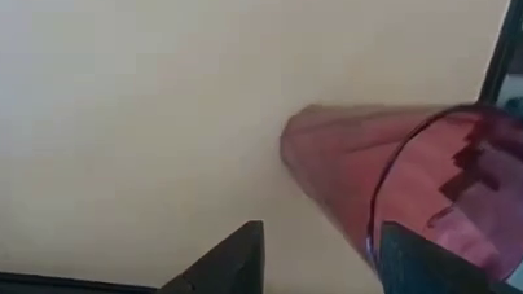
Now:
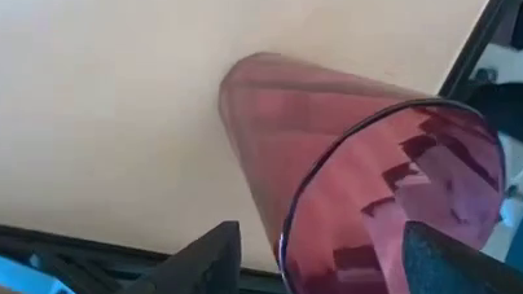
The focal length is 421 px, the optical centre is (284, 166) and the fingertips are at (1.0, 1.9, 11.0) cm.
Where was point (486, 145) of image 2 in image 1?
out of view
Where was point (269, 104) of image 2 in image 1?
[332, 141]
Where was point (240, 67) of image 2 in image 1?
[294, 119]
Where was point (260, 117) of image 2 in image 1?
[327, 153]
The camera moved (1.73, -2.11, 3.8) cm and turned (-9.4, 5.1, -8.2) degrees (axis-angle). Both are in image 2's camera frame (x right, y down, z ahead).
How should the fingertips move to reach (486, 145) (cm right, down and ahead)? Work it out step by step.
Match in image 1: out of view, so can't triangulate
Depth ≈ 15.5 cm
Right of the camera = (x − centre x) × depth ÷ focal length = (486 − 284) × 15.5 ÷ 421 = 7.4 cm
Down from the camera = (y − centre y) × depth ÷ focal length = (145 − 166) × 15.5 ÷ 421 = -0.8 cm
Offset = (right, down, depth) − fingertips = (7.4, -0.8, 15.5) − (1.0, 1.9, 11.0) = (6.4, -2.7, 4.5) cm
Between the fingers? no
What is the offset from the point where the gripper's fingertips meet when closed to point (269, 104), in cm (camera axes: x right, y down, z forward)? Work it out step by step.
Match in image 1: (332, 141)
Lens distortion: small
Without the rotation = (332, 141) rotated by (9.4, -5.1, 8.2) degrees = (303, 76)
Disparity in x = 303 − 269 = 34 px
Pixels from centre = 303 − 284 = 19 px
Depth = (focal length × move right − pixels from centre × move ahead) ÷ disparity = (421 × 1.73 − 19 × 3.8) ÷ 34 = (728.33 − 72.2) ÷ 34 = 656.13 ÷ 34 = 19.3 cm
Right of the camera = (x − centre x) × depth ÷ focal length = (269 − 284) × 19.3 ÷ 421 = -0.7 cm
Down from the camera = (y − centre y) × depth ÷ focal length = (104 − 166) × 19.3 ÷ 421 = -2.8 cm
Offset = (right, down, depth) − fingertips = (-0.7, -2.8, 19.3) − (1.0, 1.9, 11.0) = (-1.7, -4.7, 8.3) cm
Between the fingers? no
